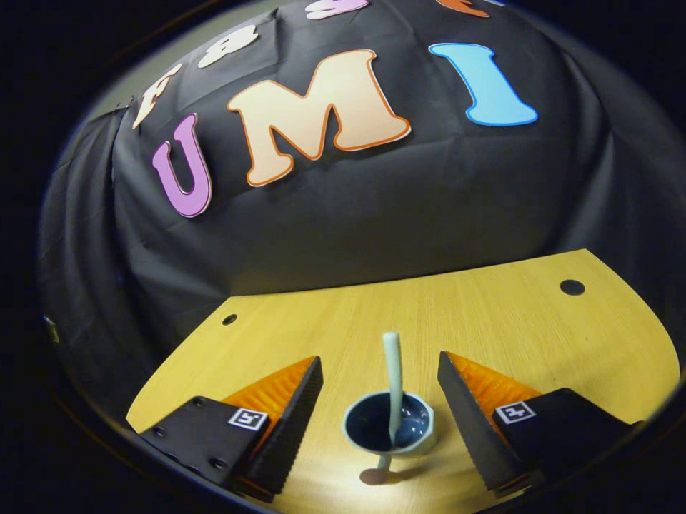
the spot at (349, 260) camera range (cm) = 51.8
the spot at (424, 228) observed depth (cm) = 43.7
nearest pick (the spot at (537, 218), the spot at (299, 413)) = spot at (299, 413)
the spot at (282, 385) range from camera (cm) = 10.2
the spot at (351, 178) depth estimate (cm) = 42.5
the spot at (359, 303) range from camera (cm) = 47.3
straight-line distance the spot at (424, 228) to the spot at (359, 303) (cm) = 22.5
